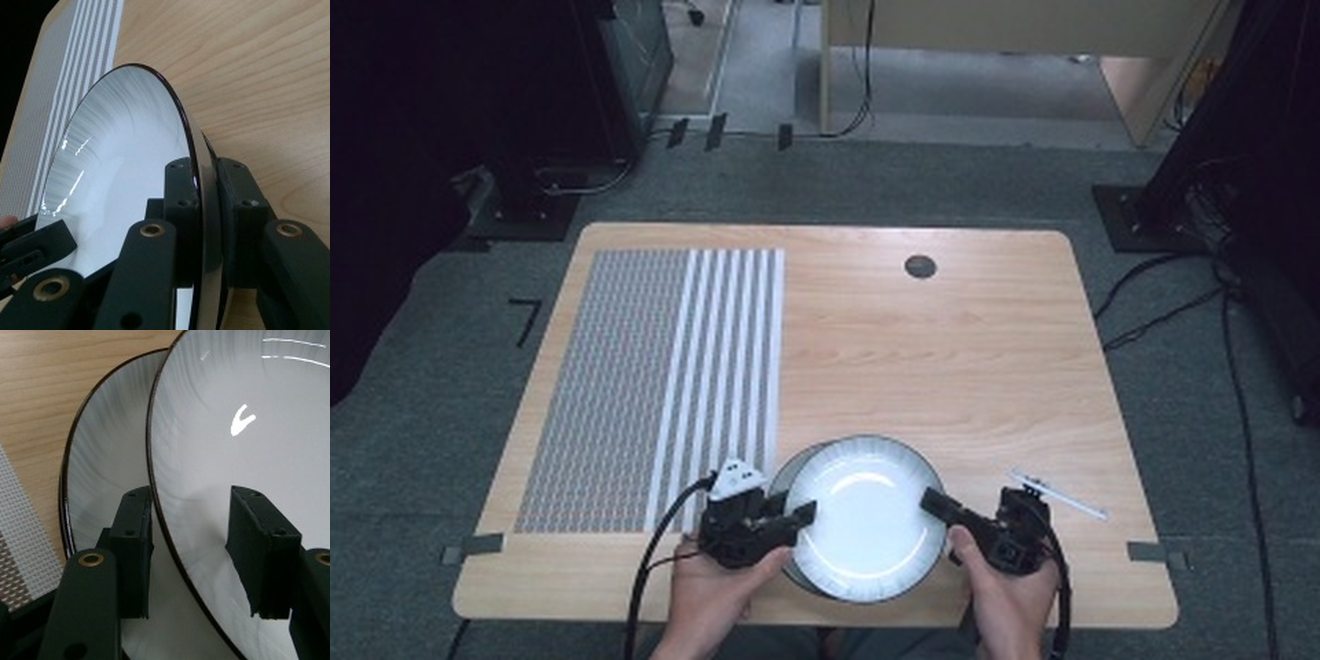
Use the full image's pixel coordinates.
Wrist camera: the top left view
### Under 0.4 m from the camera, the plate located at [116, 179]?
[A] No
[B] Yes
B

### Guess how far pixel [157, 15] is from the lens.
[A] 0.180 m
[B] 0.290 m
B

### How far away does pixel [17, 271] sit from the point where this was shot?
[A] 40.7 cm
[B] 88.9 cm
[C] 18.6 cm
C

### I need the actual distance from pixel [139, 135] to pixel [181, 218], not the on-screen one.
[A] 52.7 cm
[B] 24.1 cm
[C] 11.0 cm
C

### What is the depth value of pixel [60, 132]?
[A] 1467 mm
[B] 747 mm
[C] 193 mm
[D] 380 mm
D

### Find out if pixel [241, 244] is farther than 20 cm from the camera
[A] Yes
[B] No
B

